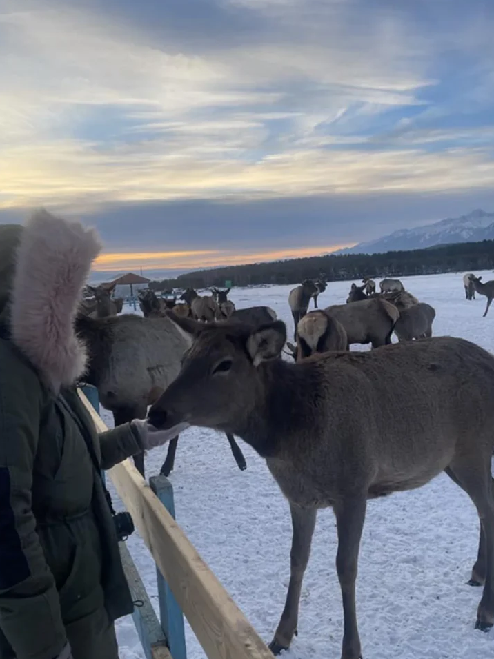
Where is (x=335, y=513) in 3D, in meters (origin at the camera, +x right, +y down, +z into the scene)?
(0.63, 1.31, 4.12)

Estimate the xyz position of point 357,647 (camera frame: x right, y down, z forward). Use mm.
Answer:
(759, 2186, 3962)

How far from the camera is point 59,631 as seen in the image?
1827 millimetres

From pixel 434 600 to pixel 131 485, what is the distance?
276 cm

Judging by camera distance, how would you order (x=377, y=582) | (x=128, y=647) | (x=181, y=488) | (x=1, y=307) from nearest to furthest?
1. (x=1, y=307)
2. (x=128, y=647)
3. (x=377, y=582)
4. (x=181, y=488)

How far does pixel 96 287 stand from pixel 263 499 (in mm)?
16259

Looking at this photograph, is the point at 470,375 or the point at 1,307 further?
the point at 470,375

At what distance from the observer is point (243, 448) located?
9115mm

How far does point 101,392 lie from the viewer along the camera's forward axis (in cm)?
786

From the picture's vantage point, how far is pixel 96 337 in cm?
796

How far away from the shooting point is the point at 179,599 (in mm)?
2744

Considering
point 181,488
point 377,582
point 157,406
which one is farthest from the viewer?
point 181,488

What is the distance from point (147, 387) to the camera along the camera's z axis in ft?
25.7

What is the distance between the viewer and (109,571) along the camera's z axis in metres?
2.22

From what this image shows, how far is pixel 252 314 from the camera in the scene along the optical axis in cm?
1648

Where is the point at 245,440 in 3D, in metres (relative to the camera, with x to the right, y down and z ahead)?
(-0.01, 0.79, 4.09)

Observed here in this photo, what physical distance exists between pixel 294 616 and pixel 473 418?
2.08 m

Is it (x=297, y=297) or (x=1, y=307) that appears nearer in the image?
(x=1, y=307)

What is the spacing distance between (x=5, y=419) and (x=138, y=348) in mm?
6334

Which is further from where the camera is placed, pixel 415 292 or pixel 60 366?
pixel 415 292

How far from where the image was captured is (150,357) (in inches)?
316

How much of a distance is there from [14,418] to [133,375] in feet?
20.2

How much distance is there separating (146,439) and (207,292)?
54.7 m
